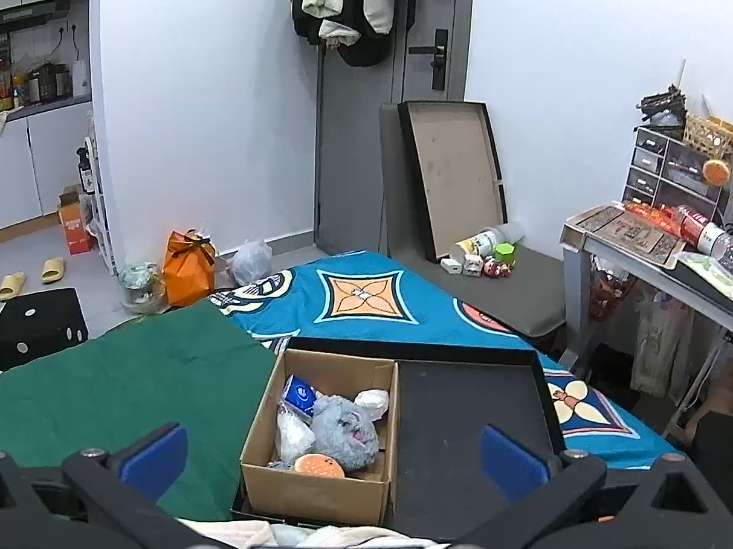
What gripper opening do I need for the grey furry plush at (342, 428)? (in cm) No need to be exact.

9 centimeters

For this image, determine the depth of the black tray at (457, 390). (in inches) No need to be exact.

27 inches

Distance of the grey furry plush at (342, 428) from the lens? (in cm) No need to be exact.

52 centimeters

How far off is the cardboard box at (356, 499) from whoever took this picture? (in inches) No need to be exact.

17 inches

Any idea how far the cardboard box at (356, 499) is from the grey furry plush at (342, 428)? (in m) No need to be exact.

0.11 meters

